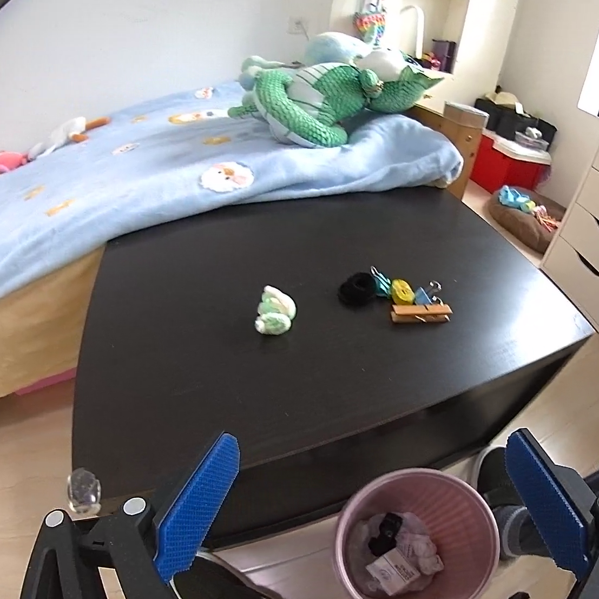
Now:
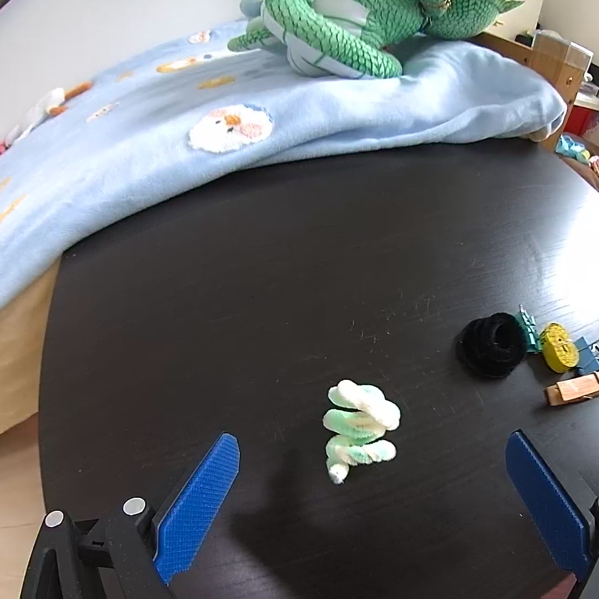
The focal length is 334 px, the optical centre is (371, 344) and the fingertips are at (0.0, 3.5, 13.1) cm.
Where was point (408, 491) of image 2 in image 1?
[297, 349]
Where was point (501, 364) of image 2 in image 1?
[360, 297]
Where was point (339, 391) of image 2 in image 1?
[265, 288]
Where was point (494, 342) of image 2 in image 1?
[354, 284]
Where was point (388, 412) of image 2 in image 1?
[286, 300]
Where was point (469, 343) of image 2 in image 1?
[343, 287]
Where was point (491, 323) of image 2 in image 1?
[355, 276]
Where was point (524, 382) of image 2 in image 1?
[377, 310]
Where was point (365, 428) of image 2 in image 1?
[275, 305]
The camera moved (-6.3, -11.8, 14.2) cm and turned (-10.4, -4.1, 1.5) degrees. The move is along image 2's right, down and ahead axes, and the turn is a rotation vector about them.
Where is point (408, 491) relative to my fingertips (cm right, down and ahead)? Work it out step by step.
Match in image 1: (297, 349)
Lens distortion: small
With the camera's turn undone = (297, 349) rotated by (10.4, 4.1, -1.5) degrees = (320, 290)
Parallax in y = 290 − 491 = -201 px
Pixels from centre = 290 − 344 = -54 px
Depth = (focal length × move down − pixels from centre × move ahead) ÷ parallax = (334 × (-11.8) − (-54) × 14.2) ÷ (-201) = (-3941.2 − (-766.8)) ÷ (-201) = -3174.4 ÷ (-201) = 15.8 cm
Right of the camera ≈ 1.9 cm
Down from the camera ≈ 7.5 cm
Offset = (right, down, depth) − fingertips = (1.9, 7.5, 15.8) − (0.0, 3.5, 13.1) = (1.9, 4.0, 2.7) cm
Would closing now pinch that exact spot? no
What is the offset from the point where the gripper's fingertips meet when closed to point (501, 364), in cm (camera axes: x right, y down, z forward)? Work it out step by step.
Match in image 1: (360, 297)
Lens distortion: small
With the camera's turn undone = (360, 297) rotated by (10.4, 4.1, -1.5) degrees = (382, 233)
Parallax in y = 233 − 364 = -131 px
Pixels from centre = 233 − 344 = -111 px
Depth = (focal length × move down − pixels from centre × move ahead) ÷ parallax = (334 × (-11.8) − (-111) × 14.2) ÷ (-131) = (-3941.2 − (-1576.2)) ÷ (-131) = -2365 ÷ (-131) = 18.1 cm
Right of the camera ≈ 7.4 cm
Down from the camera ≈ 1.2 cm
Offset = (right, down, depth) − fingertips = (7.4, 1.2, 18.1) − (0.0, 3.5, 13.1) = (7.4, -2.3, 5.0) cm
Would closing now pinch that exact spot? no
